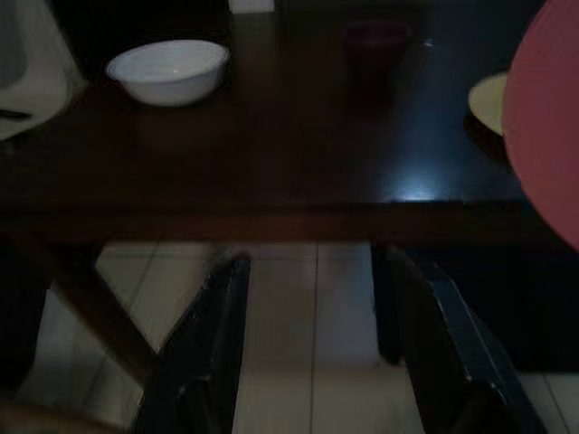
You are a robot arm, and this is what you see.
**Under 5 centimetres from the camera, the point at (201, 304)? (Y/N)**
N.

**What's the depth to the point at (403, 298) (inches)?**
That's 3.7 inches.

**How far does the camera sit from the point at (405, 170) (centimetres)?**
That's 38.1 centimetres.

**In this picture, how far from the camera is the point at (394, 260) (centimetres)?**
Its depth is about 10.2 centimetres.

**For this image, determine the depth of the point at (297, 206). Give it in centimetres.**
35.7 centimetres, roughly.

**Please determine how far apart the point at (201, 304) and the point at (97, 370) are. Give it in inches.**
Approximately 38.0 inches.

